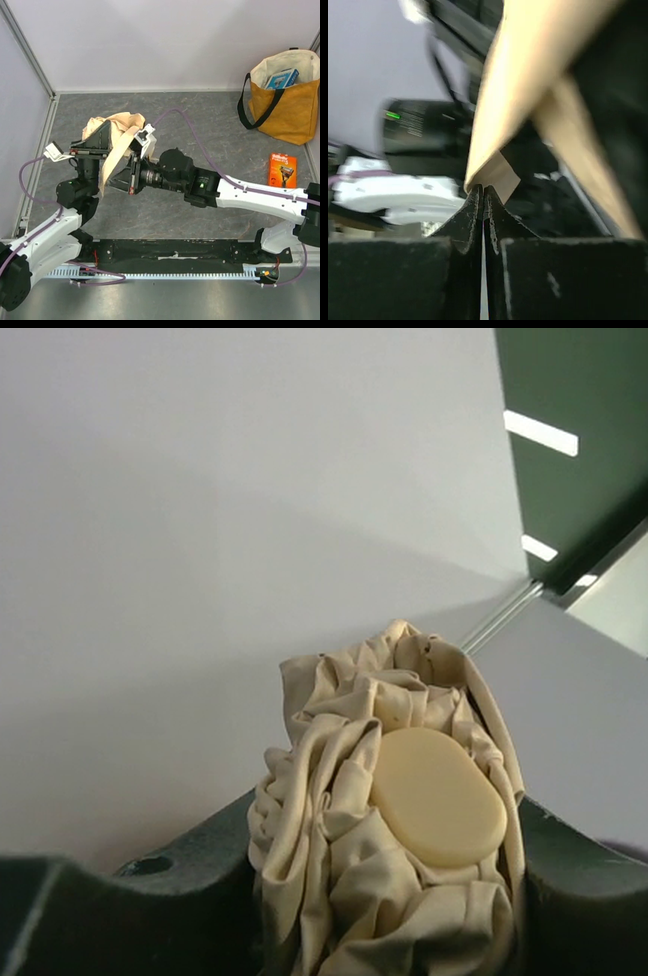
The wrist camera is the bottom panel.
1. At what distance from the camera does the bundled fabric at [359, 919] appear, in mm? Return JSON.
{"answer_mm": 76}
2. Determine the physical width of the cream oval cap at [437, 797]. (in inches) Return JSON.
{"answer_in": 1.0}
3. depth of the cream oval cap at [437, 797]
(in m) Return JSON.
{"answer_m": 0.088}
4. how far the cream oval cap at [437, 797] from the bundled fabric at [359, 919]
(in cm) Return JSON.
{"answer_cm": 2.1}
